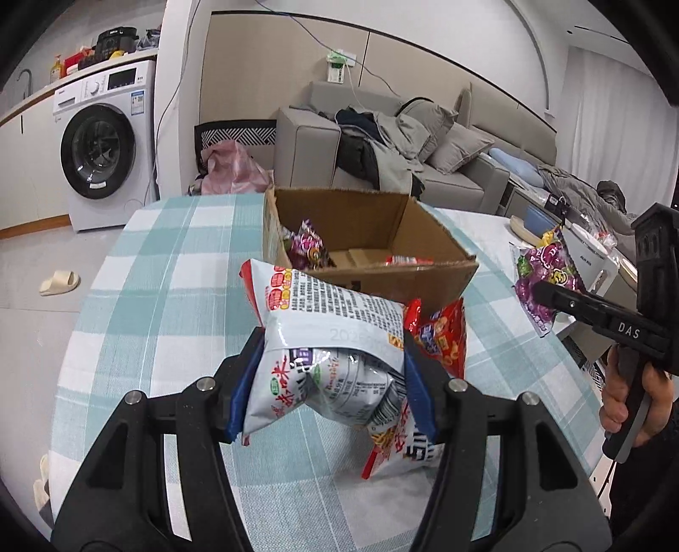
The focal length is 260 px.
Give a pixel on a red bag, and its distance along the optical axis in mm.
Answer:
(441, 336), 278 mm

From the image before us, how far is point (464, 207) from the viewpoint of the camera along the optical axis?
1.711 metres

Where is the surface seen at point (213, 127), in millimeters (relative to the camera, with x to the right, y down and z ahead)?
(-979, -1142, 1773)

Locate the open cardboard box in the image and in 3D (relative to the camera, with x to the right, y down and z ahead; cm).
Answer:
(429,276), at (10.8, 1.1, 27.9)

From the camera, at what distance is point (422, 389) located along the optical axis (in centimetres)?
7.8

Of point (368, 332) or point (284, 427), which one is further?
point (284, 427)

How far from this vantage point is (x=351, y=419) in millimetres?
104

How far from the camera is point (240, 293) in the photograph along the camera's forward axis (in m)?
0.363

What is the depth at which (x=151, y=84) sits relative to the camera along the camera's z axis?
95.3 centimetres

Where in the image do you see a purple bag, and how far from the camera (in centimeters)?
(308,246), 33.5 centimeters

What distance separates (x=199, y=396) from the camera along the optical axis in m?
0.067

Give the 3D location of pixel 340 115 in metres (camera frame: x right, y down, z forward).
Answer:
(0.057, -1.042, 1.593)

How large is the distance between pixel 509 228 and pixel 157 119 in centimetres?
206.0

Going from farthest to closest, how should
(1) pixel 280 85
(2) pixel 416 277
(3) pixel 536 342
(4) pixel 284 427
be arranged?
(1) pixel 280 85, (3) pixel 536 342, (2) pixel 416 277, (4) pixel 284 427

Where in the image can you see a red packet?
(408, 260)

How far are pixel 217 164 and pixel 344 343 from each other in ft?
7.028

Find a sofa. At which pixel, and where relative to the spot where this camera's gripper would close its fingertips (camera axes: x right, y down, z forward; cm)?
(451,187), offset (80.0, -56.8, 144.3)

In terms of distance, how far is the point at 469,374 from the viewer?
1.051 feet

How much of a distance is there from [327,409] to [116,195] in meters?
1.887

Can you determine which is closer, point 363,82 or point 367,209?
point 367,209

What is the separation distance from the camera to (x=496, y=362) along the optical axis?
0.341 meters

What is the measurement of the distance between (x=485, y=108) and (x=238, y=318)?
304.8 centimetres

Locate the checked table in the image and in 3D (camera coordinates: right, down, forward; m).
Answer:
[169, 297], at (-0.237, 0.046, 0.327)
